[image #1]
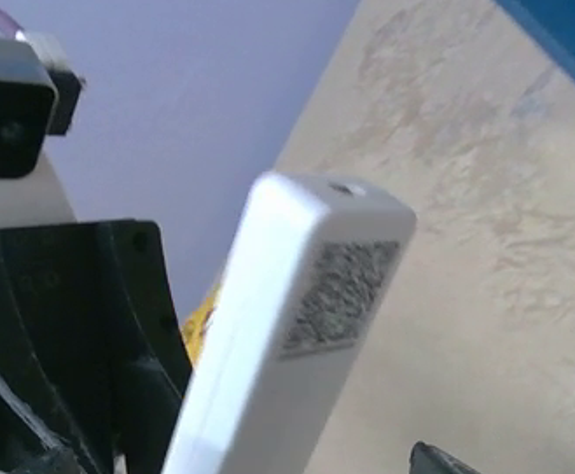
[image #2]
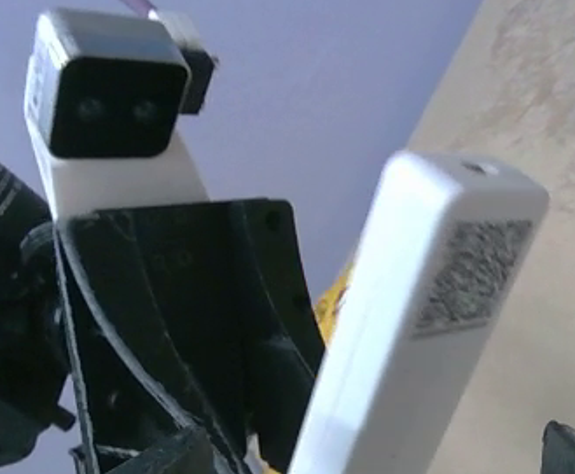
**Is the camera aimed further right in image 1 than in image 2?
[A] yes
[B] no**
A

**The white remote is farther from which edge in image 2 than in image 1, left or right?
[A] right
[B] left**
B

